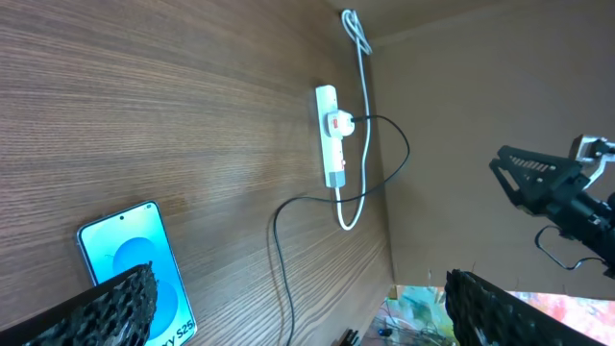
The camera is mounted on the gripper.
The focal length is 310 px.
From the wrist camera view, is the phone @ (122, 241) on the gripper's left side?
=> yes
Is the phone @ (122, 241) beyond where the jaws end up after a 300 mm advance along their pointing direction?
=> no
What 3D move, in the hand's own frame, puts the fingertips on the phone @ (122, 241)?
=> 155 mm to the left, then 93 mm down, then 137 mm forward
